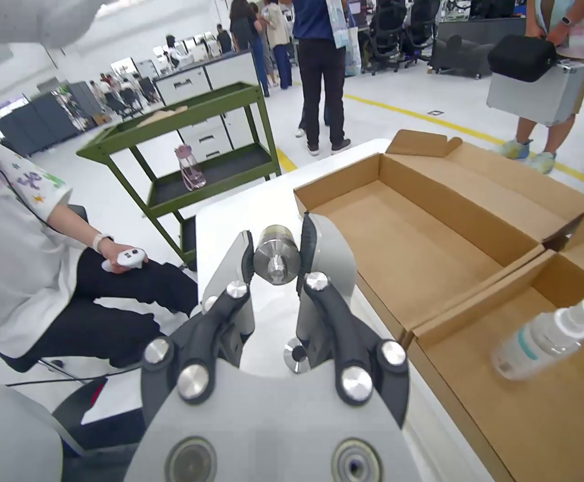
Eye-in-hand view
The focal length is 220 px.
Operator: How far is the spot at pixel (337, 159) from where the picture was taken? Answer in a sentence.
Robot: The camera sees the spot at pixel (337, 159) at a depth of 616mm.
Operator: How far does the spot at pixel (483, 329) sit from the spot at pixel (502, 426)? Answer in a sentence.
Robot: The Euclidean distance from the spot at pixel (502, 426) to the spot at pixel (483, 329) measures 102mm.
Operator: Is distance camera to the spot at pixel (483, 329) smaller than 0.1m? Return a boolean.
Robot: False
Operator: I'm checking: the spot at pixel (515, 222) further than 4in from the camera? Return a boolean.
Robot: True
